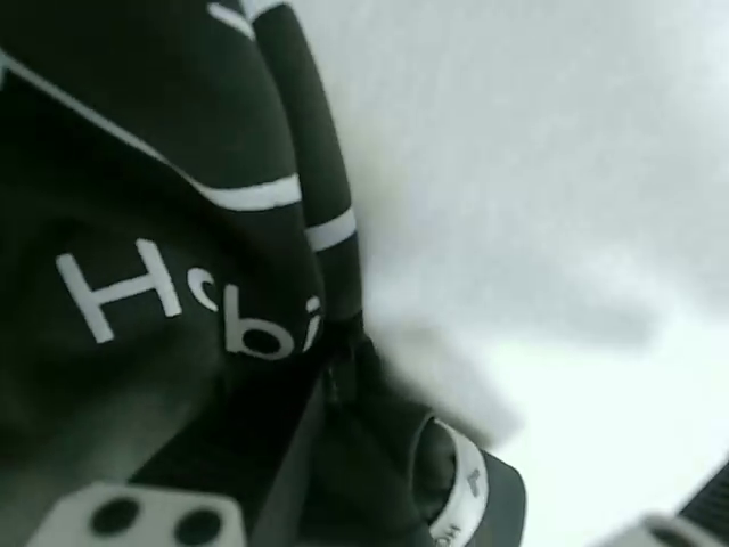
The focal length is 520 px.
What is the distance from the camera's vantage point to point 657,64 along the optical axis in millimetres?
92

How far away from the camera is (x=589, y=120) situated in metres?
0.10

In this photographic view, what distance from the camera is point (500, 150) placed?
102 millimetres

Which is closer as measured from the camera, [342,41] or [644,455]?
[342,41]

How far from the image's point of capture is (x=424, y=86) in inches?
3.86

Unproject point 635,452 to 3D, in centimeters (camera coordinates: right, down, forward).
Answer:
(7.3, 4.9, 13.7)

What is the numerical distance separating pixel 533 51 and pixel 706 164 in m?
0.04

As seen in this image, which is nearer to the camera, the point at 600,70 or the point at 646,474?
the point at 600,70

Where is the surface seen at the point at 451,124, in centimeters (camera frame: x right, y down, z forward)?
(1.8, -2.8, 10.1)

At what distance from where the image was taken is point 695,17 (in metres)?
0.09

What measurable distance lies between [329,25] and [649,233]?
3.00 inches

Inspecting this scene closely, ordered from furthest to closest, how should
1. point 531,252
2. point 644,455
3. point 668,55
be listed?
point 644,455 → point 531,252 → point 668,55

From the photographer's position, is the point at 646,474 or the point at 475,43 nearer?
the point at 475,43

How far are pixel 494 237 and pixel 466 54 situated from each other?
0.04 metres

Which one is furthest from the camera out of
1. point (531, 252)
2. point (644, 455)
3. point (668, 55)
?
point (644, 455)

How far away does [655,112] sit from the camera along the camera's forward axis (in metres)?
0.10

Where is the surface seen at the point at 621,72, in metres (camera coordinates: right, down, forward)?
(0.047, -0.035, 0.093)

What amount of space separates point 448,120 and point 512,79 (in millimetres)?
13

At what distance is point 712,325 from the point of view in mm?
117

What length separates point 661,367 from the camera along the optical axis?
0.12 m

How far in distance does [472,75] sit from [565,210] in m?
0.03

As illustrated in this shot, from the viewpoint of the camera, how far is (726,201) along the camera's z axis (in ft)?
0.34

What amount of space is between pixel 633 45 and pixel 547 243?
40 mm
